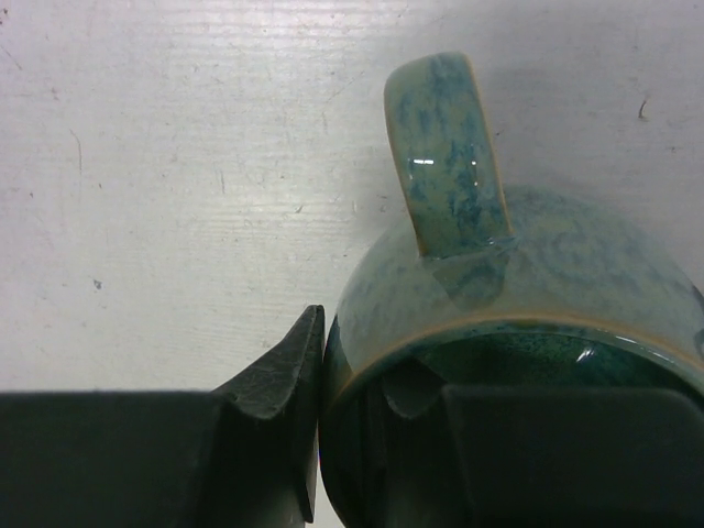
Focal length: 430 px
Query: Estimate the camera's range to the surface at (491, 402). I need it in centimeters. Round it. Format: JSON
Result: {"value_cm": 3}
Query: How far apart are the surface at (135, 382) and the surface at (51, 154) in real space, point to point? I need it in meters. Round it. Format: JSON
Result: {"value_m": 0.13}
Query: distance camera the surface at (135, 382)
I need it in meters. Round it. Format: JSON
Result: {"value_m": 0.25}
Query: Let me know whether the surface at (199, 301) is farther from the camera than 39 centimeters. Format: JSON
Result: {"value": false}
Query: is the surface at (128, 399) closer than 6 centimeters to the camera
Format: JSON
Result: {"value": true}
